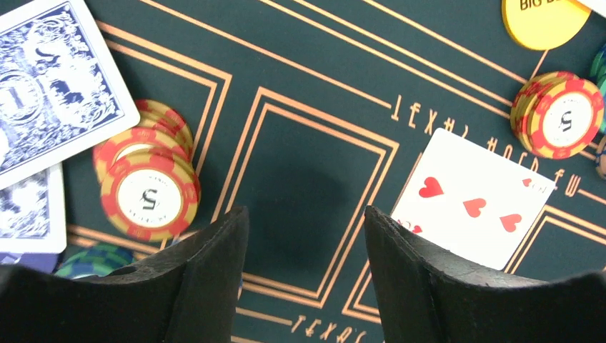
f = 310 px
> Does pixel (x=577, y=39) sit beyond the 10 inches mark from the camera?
no
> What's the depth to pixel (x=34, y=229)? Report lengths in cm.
roughly 14.8 centimetres
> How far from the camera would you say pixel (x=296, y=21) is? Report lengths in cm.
roughly 14.2 centimetres
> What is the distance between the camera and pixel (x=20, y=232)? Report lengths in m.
roughly 0.148 metres
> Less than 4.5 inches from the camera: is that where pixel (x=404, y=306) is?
yes
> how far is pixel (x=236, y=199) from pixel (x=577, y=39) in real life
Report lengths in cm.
roughly 19.7 centimetres
